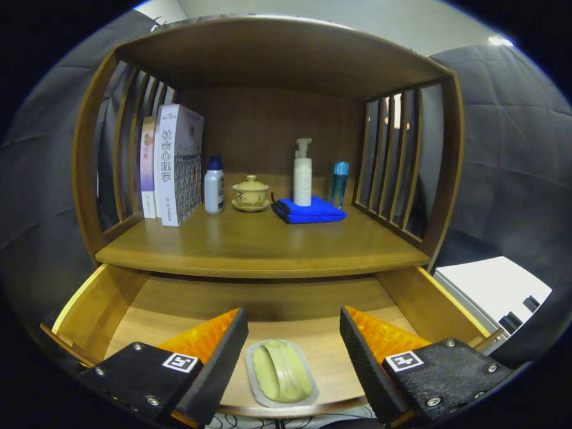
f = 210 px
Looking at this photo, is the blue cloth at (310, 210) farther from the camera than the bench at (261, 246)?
yes
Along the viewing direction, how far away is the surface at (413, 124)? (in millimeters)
326mm
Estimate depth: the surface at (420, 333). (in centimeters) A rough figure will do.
23cm
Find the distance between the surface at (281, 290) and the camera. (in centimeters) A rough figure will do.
37cm
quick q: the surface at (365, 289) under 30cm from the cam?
no
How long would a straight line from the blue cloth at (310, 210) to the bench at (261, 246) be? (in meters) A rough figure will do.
0.16m
